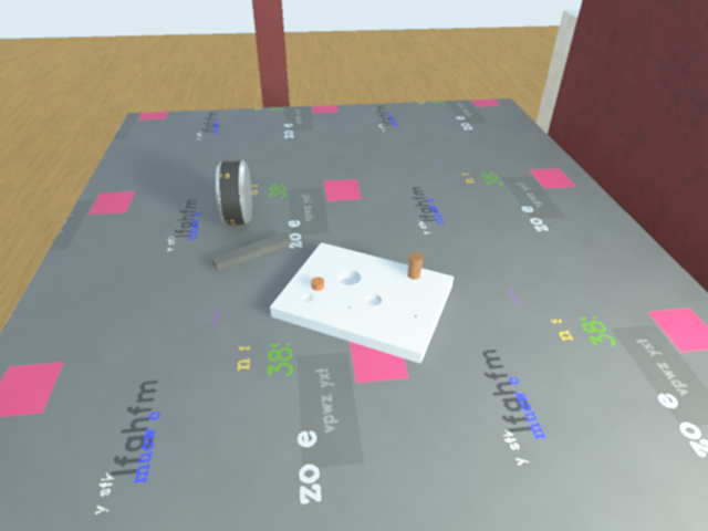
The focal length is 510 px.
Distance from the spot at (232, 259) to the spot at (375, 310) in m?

0.20

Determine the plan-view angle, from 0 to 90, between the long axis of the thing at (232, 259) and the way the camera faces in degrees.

55

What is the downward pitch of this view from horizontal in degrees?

38

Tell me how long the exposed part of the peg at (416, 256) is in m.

0.03

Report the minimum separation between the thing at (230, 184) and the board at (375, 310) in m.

0.11

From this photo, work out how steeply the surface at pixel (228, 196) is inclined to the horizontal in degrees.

65

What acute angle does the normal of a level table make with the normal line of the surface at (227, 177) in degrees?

32

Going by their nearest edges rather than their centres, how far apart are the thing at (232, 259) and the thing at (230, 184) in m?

0.04

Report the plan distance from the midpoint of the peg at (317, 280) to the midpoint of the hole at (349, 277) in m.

0.04

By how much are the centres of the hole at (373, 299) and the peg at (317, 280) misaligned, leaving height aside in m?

0.07

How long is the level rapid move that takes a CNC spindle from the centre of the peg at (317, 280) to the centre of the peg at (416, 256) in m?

0.11

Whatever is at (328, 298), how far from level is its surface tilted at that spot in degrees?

0

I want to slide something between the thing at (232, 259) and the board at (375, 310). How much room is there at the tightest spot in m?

0.04

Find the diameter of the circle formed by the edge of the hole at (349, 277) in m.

0.03

